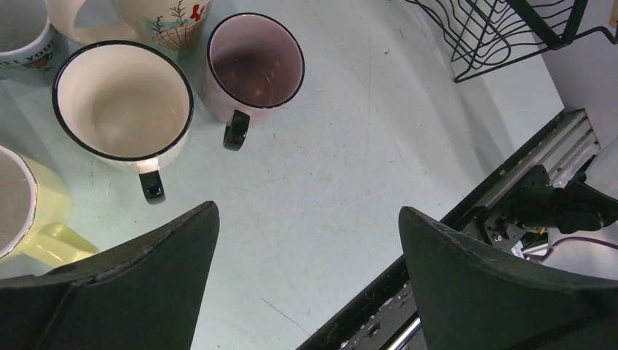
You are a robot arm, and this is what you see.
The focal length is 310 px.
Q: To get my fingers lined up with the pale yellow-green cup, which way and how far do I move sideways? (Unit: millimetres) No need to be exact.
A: Left: 159 millimeters.
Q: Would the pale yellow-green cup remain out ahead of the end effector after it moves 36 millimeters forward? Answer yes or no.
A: No.
